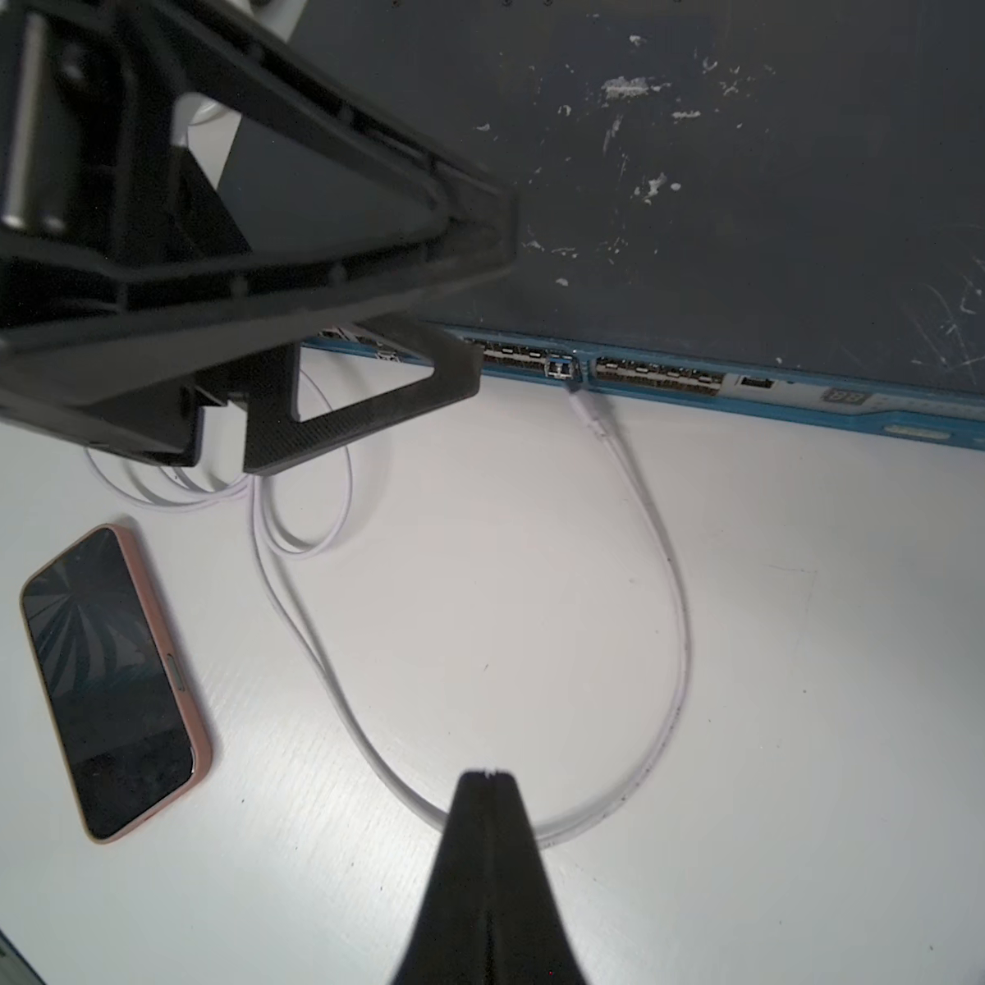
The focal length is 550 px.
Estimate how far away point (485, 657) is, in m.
0.272
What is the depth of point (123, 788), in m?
0.288
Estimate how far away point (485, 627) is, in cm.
27.5
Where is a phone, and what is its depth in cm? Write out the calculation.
Pixel: (127, 716)
Edge pixels: (68, 548), (156, 812)
Span in the image = sqrt((156 - 68)**2 + (812 - 548)**2) = 278 px
Physical span ~ 15.1 cm
Depth = focal length * physical span / span in the image = 550 * 15.1 / 278 = 29.9 cm
